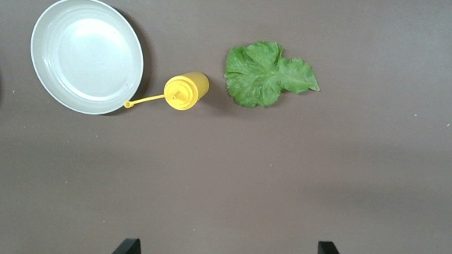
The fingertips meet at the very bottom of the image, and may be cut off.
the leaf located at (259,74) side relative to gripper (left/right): right
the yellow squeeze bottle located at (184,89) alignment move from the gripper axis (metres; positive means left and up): [0.08, 0.10]
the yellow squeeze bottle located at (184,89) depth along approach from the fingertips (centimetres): 26
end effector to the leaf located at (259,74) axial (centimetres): 39
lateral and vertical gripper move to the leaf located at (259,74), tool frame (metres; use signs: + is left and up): [-0.03, 0.13]
